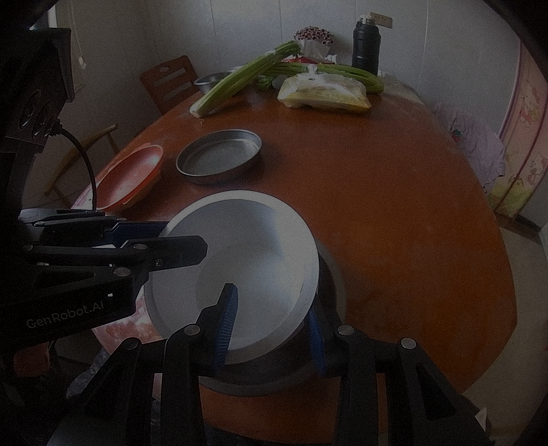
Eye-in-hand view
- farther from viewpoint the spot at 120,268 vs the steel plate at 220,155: steel plate at 220,155
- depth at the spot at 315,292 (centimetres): 10.1
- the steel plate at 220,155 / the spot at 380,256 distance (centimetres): 28.2
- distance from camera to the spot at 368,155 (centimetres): 30.9
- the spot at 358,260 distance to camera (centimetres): 20.4
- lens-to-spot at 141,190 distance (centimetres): 25.8
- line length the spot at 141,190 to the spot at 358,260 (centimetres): 29.4
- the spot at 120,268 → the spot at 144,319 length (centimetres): 15.6
